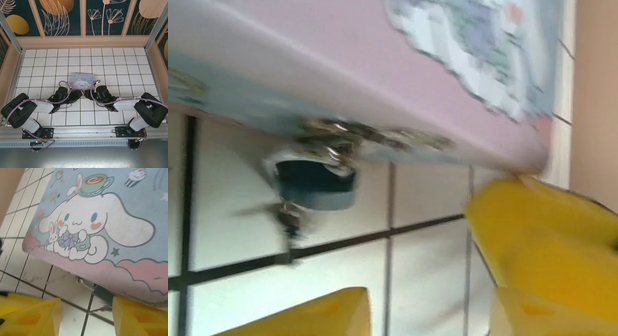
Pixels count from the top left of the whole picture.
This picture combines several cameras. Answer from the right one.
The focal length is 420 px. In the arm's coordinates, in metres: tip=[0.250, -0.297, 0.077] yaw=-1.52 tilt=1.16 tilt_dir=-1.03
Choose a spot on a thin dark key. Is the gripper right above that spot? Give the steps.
Thin dark key: pixel (287, 212)
Spot straight below the gripper: (234, 269)
Error right in the image ~ 0.021 m
Error up in the image ~ 0.014 m
Image right, in the arm's axes = (cos(yaw), sin(yaw)) = (cos(-1.52), sin(-1.52)) = (0.051, -0.999)
Image up, in the arm's axes = (-sin(yaw), cos(yaw)) = (0.999, 0.051)
Move = error right * image right + error up * image up = 0.021 * (0.051, -0.999) + 0.014 * (0.999, 0.051) = (0.015, -0.020) m
Target = tip + move = (0.250, -0.297) + (0.015, -0.020) = (0.265, -0.317) m
Length of the move = sqrt(0.015**2 + (-0.020)**2) = 0.025 m
Lined up (within 0.02 m)? 0.025 >= 0.02, so no
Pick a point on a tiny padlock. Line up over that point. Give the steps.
Tiny padlock: pixel (313, 177)
Spot straight below the gripper: (234, 269)
Error right in the image ~ 0.014 m
Error up in the image ~ 0.027 m
Image right, in the arm's axes = (cos(yaw), sin(yaw)) = (cos(-1.52), sin(-1.52)) = (0.051, -0.999)
Image up, in the arm's axes = (-sin(yaw), cos(yaw)) = (0.999, 0.051)
Move = error right * image right + error up * image up = 0.014 * (0.051, -0.999) + 0.027 * (0.999, 0.051) = (0.028, -0.013) m
Target = tip + move = (0.250, -0.297) + (0.028, -0.013) = (0.278, -0.310) m
Length of the move = sqrt(0.028**2 + (-0.013)**2) = 0.031 m
Already lined up (within 0.02 m)? 0.031 >= 0.02, so no
